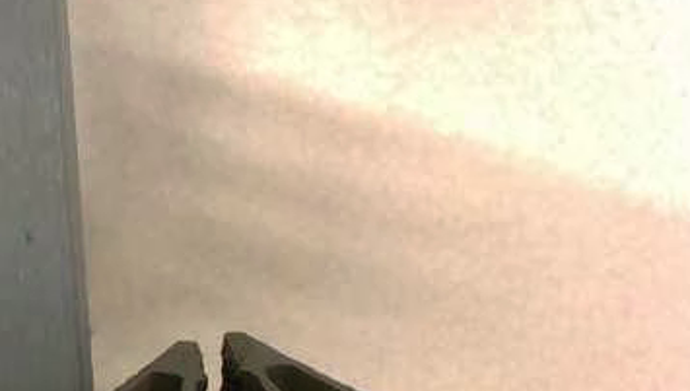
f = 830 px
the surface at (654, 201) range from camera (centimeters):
22.4
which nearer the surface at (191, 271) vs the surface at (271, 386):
surface at (271, 386)
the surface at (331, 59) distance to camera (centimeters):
19.6
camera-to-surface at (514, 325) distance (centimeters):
22.2
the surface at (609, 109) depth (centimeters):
21.6
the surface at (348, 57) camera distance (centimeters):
19.7
